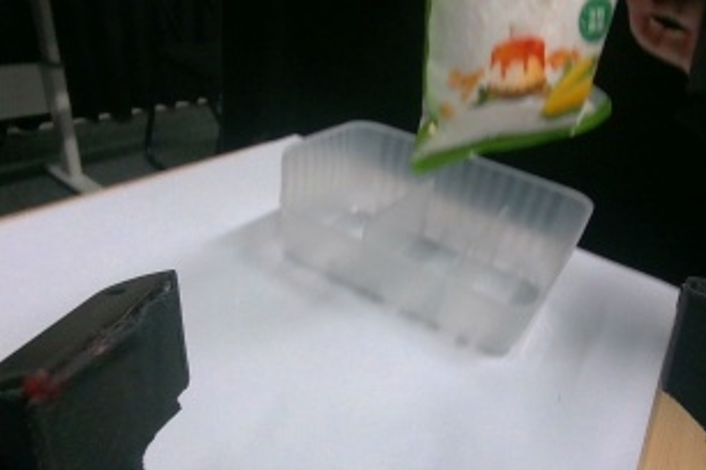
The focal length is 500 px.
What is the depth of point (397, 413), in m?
0.316
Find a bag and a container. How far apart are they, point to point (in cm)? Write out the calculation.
Bag: at (513, 97), depth ≈ 30.6 cm
Container: at (448, 240), depth ≈ 48.9 cm
Gap in the image plane ≈ 7.6 cm
Depth gap = 48.9 - 30.6 = 18.3 cm
Straight-line distance = √(gap in the image plane² + depth gap²) = √(7.6² + 18.3²) = 19.8 cm
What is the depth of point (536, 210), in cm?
43.8
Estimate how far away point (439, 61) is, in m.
0.299
